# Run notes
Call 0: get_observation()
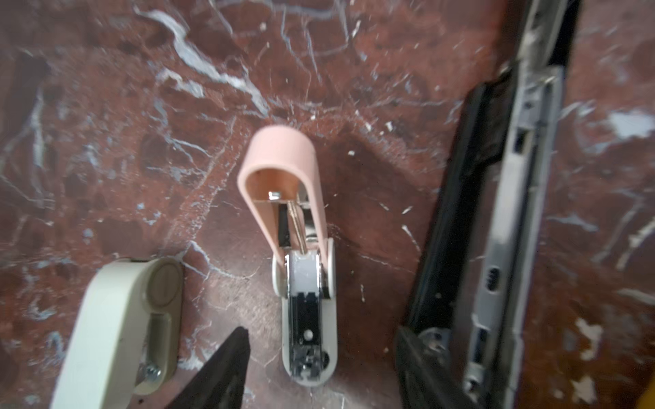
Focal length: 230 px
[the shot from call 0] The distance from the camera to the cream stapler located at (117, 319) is 10.3 centimetres.
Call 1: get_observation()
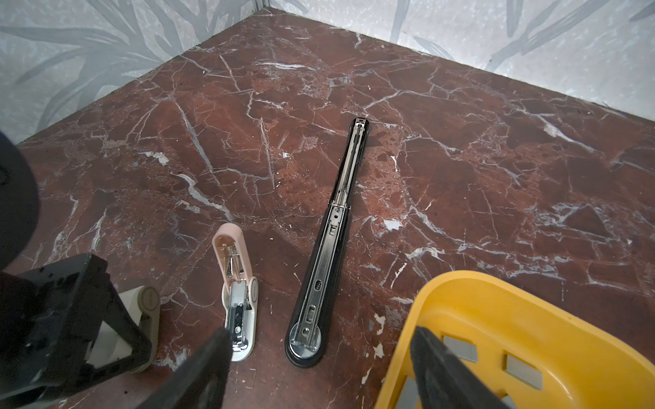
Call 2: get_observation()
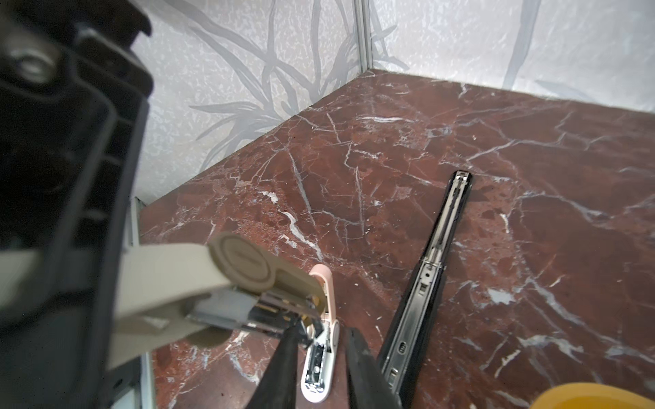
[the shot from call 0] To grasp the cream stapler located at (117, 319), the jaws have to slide left.
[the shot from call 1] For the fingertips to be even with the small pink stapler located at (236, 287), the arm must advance 10.3 centimetres.
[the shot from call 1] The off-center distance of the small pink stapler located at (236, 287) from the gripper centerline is 7.6 centimetres left.
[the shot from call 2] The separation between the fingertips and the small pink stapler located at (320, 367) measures 15.4 centimetres.
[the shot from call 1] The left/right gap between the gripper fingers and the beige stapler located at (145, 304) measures 15.4 centimetres left.
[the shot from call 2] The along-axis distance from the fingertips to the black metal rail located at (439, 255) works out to 13.3 centimetres.
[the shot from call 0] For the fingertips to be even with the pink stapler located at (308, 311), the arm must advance 1.4 centimetres.
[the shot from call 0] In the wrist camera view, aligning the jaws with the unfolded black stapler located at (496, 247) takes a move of 7.0 centimetres right and 3.4 centimetres up.
